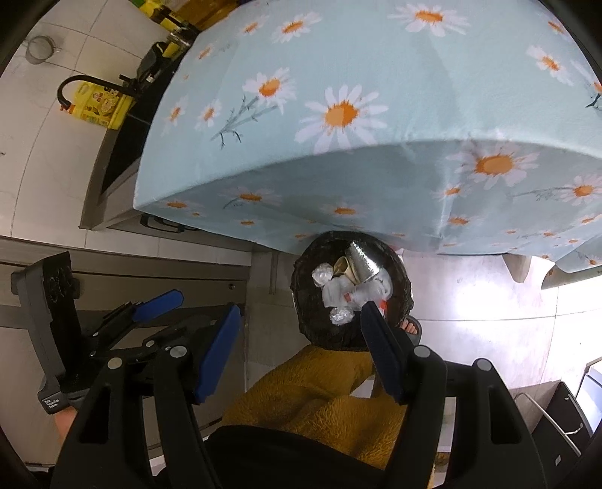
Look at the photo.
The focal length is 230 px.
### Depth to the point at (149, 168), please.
It's roughly 0.245 meters from the lens.

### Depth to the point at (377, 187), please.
It's roughly 0.160 meters from the lens.

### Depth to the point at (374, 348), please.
It's roughly 0.091 meters from the lens.

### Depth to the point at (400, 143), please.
It's roughly 0.099 meters from the lens.

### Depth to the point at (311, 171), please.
It's roughly 0.146 meters from the lens.

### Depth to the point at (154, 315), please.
It's roughly 0.192 meters from the lens.

